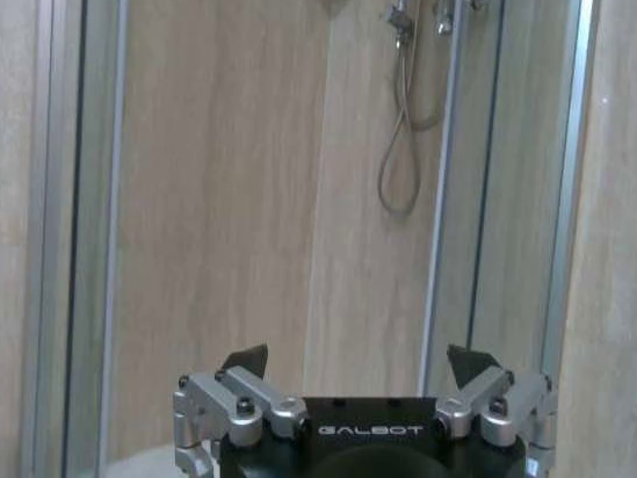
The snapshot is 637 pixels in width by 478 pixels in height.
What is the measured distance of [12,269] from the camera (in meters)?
0.937

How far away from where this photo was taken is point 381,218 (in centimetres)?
124.9

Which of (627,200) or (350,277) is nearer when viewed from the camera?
(627,200)

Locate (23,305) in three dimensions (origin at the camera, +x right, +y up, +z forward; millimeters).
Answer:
(-707, -120, 951)

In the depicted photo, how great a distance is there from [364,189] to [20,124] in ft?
3.089

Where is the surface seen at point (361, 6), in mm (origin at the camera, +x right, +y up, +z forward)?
(155, 629, 1349)

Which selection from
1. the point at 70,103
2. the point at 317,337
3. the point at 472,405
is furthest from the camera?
the point at 317,337

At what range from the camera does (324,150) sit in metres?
1.464

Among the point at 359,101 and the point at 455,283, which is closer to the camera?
the point at 455,283

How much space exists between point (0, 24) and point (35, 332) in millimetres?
529

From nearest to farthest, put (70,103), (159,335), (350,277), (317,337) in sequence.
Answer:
1. (70,103)
2. (159,335)
3. (350,277)
4. (317,337)

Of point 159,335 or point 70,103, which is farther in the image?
point 159,335

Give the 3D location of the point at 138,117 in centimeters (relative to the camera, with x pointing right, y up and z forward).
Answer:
(-49.7, 25.3, 107.5)

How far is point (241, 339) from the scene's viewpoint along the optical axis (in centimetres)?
135.3

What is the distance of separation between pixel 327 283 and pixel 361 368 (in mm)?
267

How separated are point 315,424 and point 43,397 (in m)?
1.086

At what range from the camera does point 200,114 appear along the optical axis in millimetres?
1185

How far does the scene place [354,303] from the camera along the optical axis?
52.02 inches

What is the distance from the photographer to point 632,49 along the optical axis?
2.440ft

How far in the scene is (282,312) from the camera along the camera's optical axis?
4.768 feet

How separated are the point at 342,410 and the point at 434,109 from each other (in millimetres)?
1079

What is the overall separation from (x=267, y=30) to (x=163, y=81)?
0.387 m

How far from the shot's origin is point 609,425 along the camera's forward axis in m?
0.773
